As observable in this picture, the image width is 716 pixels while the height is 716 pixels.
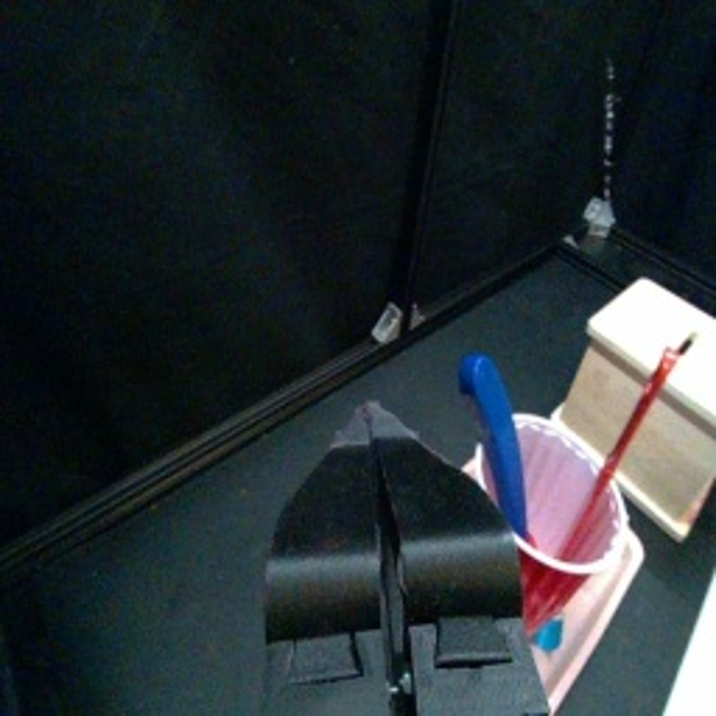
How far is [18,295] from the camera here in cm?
26.2

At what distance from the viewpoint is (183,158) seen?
11.54 inches

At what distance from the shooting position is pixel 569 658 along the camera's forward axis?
0.31 metres

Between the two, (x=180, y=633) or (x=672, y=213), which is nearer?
(x=180, y=633)

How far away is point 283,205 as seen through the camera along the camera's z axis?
0.36m

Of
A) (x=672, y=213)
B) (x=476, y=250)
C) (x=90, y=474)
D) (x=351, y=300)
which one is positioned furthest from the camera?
(x=672, y=213)

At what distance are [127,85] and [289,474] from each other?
0.25 m

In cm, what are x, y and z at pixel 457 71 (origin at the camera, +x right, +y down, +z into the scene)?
(9.6, -21.4, 42.8)

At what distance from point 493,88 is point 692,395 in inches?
11.87

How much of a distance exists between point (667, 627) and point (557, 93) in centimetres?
48.2

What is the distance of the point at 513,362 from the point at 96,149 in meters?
0.46

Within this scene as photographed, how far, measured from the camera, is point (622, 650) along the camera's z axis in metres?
0.33

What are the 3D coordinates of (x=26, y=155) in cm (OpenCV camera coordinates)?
(-18.3, -8.5, 23.8)

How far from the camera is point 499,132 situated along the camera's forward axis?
0.52 metres

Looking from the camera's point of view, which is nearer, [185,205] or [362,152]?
[185,205]

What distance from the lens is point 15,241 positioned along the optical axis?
0.822ft

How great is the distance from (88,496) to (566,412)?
450 mm

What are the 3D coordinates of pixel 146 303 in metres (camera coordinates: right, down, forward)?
(-0.154, -0.032, 0.317)

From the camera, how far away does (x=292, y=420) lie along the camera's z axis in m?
0.44

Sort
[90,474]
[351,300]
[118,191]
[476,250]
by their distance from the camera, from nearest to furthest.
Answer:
[118,191] < [90,474] < [351,300] < [476,250]

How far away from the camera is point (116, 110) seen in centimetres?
25.7

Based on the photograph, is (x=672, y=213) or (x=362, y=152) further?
(x=672, y=213)

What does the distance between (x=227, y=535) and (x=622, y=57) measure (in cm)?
73.7
